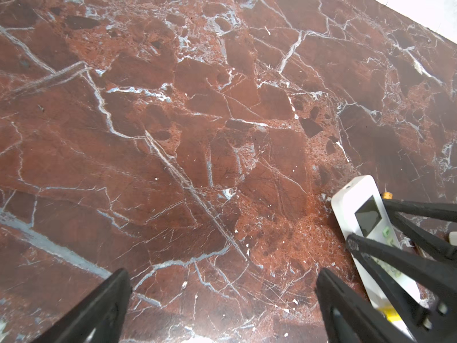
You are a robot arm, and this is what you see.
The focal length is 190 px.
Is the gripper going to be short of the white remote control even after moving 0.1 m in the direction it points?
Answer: No
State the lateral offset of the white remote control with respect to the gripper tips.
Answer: Right by 0.122 m
